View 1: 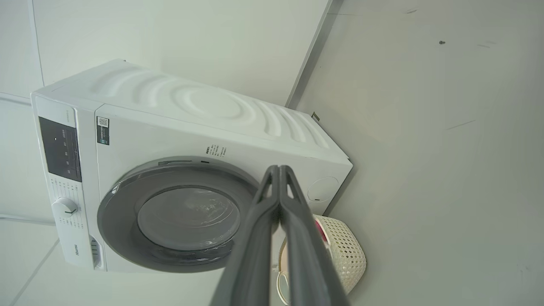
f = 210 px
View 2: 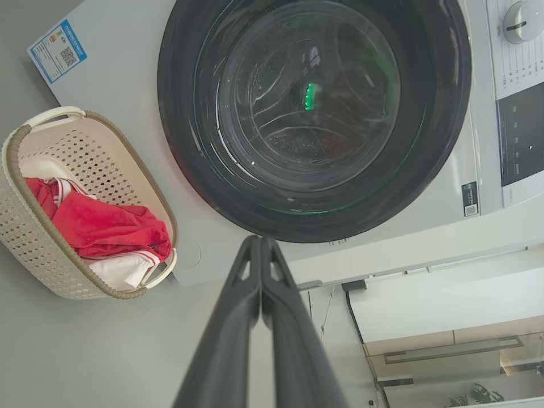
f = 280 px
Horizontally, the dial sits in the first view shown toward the left.
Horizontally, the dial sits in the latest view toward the right.
